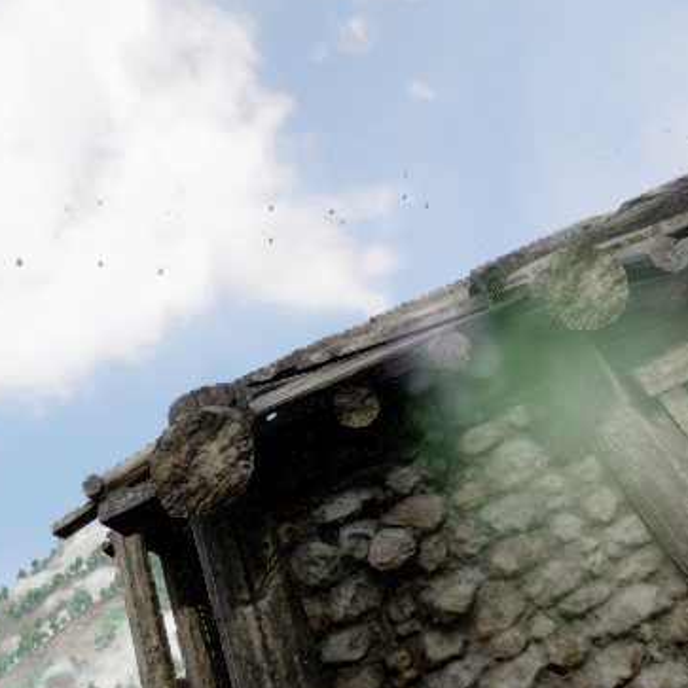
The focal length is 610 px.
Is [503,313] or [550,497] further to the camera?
[503,313]

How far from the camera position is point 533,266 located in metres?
4.08

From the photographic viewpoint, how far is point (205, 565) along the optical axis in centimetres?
378

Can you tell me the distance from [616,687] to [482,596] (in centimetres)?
82

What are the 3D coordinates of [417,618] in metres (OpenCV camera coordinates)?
(0.44, 1.59, 3.59)

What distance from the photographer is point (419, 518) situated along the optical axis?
3.89m

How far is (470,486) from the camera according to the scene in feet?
13.0

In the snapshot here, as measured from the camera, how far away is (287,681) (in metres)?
3.33

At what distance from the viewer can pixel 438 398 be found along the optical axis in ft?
14.1

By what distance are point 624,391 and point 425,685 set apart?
7.30 feet

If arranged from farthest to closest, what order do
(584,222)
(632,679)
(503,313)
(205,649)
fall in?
(205,649), (584,222), (503,313), (632,679)

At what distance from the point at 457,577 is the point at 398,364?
4.68ft

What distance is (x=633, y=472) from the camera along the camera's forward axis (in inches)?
150

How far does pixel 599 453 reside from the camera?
3.97 metres

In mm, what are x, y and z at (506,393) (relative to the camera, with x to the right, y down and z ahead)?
(1169, 339, 4274)

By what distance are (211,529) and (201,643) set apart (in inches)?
302

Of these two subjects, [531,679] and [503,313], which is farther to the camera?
[503,313]

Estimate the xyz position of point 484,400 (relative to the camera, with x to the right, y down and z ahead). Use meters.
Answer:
(1.00, 0.39, 4.26)

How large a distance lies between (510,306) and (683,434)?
1.48 m

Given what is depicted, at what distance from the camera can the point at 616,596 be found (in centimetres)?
356

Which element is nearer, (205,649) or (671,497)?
(671,497)

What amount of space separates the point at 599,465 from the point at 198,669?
850 centimetres

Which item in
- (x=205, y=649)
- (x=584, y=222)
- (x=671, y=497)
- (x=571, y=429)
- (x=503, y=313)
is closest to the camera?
(x=671, y=497)
